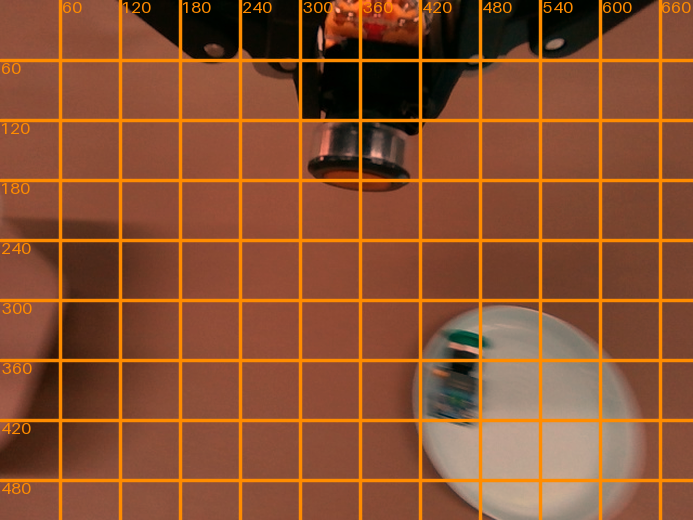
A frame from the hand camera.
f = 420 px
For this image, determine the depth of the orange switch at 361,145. 13.2 centimetres, roughly.
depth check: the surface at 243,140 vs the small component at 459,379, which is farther It would be the surface at 243,140.
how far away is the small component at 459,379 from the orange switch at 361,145 Best guess: 28.6 centimetres.
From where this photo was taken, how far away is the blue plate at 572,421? I'd estimate 36.9 centimetres.
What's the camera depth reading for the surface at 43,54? 60.4 centimetres or so.
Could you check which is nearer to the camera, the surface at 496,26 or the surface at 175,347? the surface at 496,26
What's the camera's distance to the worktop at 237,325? I'd estimate 41.5 centimetres.
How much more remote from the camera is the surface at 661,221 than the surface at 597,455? Looks like 11.0 centimetres.
